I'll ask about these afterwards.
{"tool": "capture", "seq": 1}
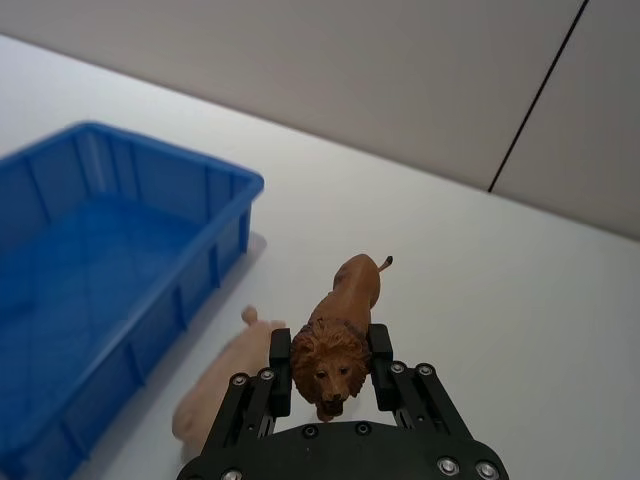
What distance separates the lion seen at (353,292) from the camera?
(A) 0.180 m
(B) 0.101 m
A
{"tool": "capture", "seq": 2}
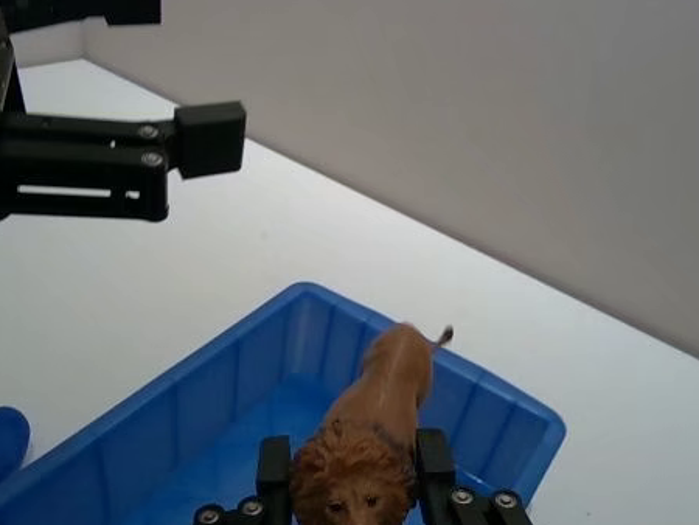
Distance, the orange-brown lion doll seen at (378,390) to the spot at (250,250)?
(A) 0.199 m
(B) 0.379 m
B
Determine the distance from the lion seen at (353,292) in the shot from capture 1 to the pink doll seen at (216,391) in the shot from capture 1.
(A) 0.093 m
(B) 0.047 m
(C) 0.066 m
A
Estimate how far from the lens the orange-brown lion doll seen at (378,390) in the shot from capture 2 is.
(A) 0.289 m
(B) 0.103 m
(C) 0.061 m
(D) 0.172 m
D
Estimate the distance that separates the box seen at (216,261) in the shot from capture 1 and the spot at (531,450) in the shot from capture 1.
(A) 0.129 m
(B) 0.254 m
B
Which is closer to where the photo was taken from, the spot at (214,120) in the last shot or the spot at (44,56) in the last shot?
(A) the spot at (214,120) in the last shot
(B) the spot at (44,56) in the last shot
A
